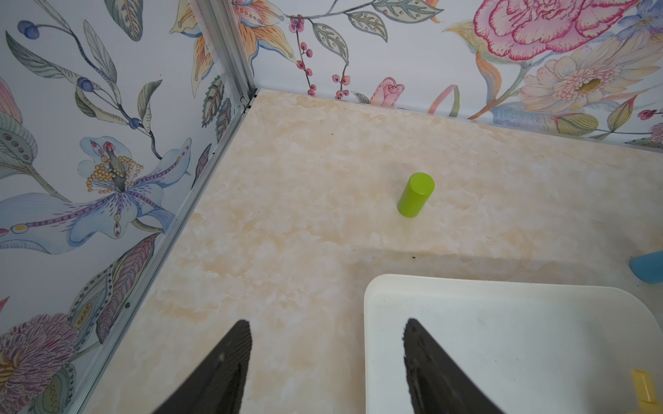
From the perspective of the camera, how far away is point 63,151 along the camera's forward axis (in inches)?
8.76

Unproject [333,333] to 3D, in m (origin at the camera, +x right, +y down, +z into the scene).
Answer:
(0.006, 0.133, 0.249)

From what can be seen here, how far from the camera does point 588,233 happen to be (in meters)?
0.298

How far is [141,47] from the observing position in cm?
27.3

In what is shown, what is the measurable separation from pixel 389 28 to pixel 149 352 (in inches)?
19.02

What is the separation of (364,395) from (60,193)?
1.143ft

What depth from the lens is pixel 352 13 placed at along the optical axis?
1.092 feet

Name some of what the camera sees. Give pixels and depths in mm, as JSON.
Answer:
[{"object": "green cylinder", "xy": [415, 195], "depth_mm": 270}]

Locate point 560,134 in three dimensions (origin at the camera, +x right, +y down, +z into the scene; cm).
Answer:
(40.7, -11.1, 40.6)

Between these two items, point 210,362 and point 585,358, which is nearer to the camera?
point 210,362

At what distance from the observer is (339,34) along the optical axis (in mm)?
359

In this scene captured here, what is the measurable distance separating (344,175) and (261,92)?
0.766 feet

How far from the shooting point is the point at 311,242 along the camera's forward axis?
0.297m

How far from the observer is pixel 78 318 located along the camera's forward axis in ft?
0.855

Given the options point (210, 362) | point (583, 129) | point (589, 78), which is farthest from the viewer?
point (583, 129)

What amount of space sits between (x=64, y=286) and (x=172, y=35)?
0.306 meters

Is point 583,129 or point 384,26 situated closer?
point 384,26

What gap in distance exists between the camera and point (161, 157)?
12.97 inches
